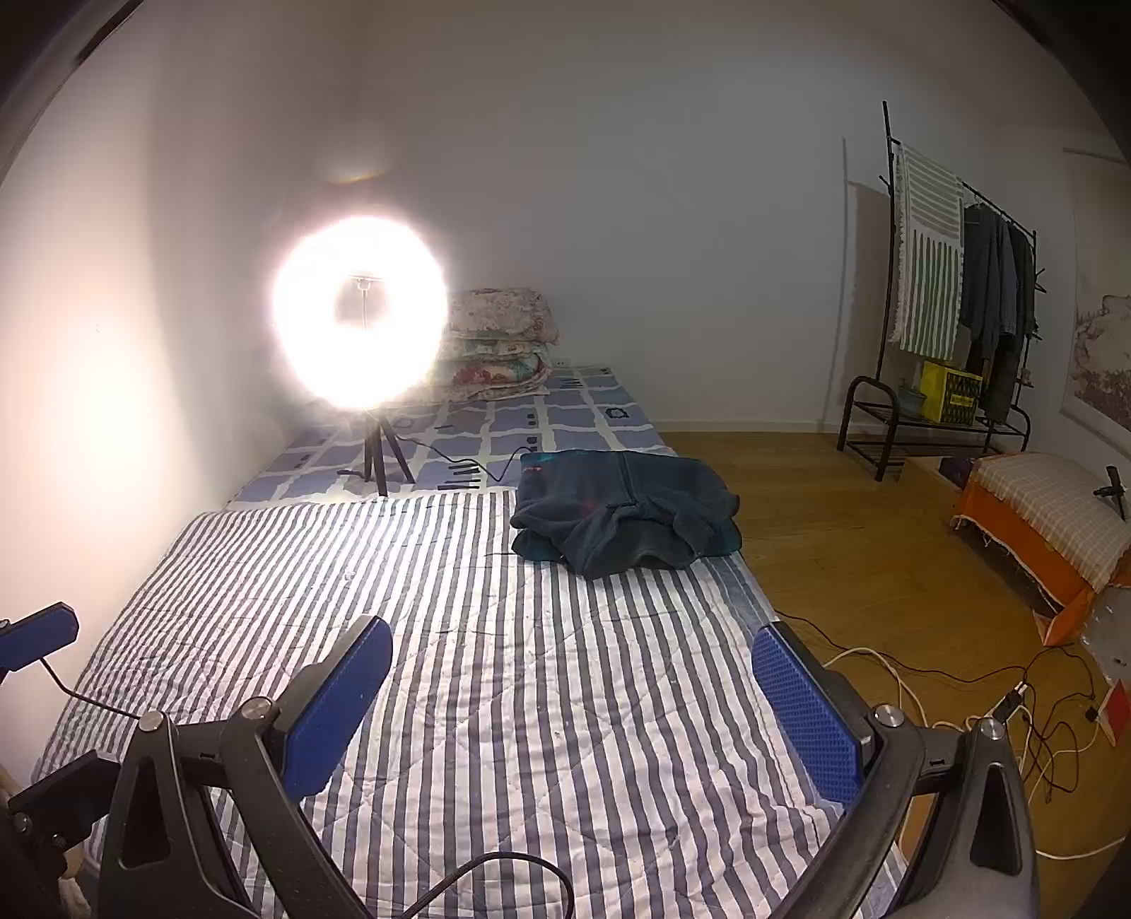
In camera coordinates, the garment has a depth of 55.1 centimeters.
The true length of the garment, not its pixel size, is 30.3 centimeters.
